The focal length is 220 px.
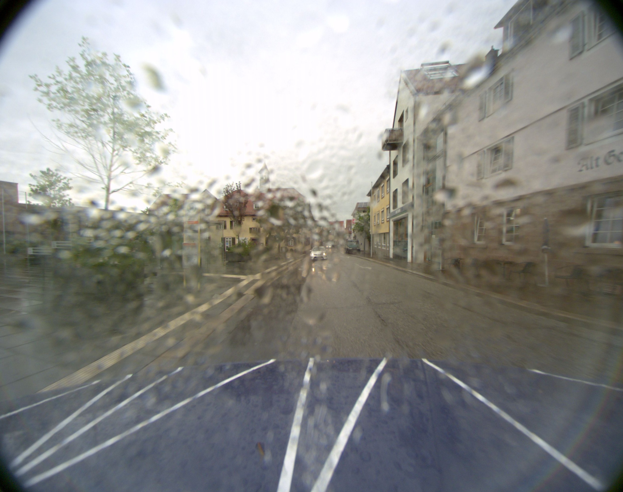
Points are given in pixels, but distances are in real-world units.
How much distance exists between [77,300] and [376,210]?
32992mm

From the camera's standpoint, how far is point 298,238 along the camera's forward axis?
37.7 meters

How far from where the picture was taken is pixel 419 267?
46.4 ft

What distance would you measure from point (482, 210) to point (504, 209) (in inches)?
43.0

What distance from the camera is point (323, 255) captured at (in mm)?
23194

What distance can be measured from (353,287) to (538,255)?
20.3 feet

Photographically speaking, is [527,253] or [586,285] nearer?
[586,285]

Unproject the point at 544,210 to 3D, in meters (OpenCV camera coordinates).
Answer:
(7.54, -1.25, 7.11)

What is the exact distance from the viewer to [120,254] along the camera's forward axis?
7.07 m

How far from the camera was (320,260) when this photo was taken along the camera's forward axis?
2320cm

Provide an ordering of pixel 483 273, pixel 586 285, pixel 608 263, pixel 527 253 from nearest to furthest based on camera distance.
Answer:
pixel 608 263
pixel 586 285
pixel 527 253
pixel 483 273

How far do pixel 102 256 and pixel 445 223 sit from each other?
48.9 feet

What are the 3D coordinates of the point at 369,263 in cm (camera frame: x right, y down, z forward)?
(456, 123, 1767)

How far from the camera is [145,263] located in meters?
6.44

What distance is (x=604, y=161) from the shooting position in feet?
18.8

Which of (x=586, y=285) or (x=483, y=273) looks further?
(x=483, y=273)

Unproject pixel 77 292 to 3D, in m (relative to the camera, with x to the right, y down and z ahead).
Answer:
(-6.75, 1.26, 6.29)

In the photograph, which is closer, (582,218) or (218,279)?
(582,218)

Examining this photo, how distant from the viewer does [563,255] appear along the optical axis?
6.58 metres

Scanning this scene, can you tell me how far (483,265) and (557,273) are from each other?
2948mm

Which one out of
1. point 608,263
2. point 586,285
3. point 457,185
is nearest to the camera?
point 608,263

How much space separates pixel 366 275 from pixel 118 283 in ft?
31.3

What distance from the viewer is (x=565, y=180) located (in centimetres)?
658
